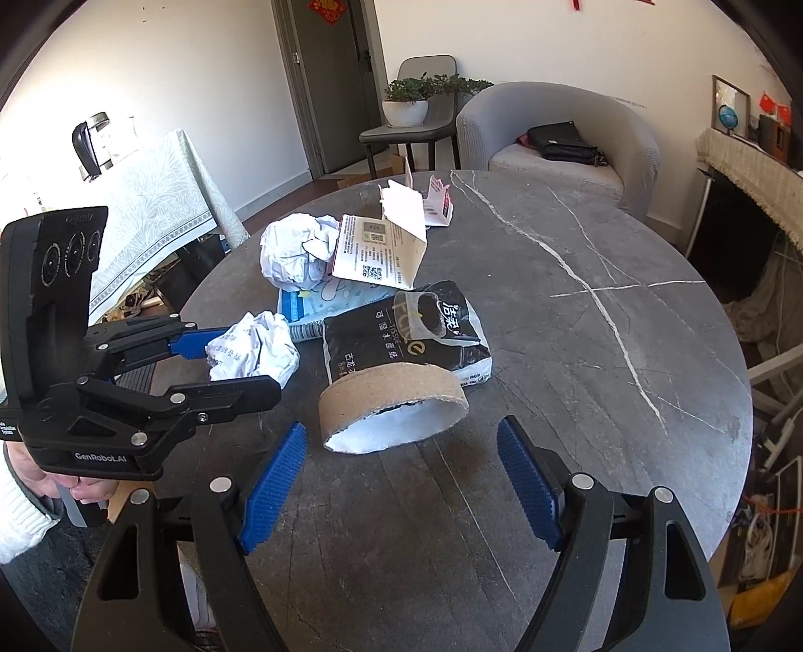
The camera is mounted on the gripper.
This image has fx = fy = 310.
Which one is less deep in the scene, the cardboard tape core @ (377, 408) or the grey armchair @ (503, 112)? Measured from the camera, the closer of the cardboard tape core @ (377, 408) and the grey armchair @ (503, 112) is the cardboard tape core.
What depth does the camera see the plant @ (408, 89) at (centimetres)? The distance between the lens and the plant @ (408, 89) is 99.0 centimetres.
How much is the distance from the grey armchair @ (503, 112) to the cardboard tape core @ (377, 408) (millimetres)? Measured point to point, the grey armchair @ (503, 112) and the cardboard tape core @ (377, 408) are 1293 millimetres apart.
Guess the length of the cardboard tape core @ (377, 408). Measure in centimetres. The true length of the cardboard tape core @ (377, 408), not its pixel size, is 5.6 centimetres.
